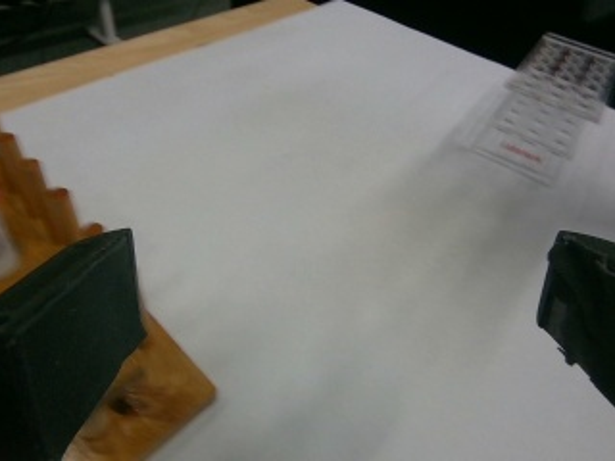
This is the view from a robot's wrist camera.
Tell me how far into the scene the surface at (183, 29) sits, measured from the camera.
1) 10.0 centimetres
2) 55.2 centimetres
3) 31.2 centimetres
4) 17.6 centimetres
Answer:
2
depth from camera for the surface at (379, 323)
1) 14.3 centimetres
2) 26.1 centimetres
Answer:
2
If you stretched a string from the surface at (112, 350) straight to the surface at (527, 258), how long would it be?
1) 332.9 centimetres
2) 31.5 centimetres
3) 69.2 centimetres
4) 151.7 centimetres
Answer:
2
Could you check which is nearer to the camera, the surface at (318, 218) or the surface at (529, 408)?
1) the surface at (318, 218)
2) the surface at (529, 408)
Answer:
2
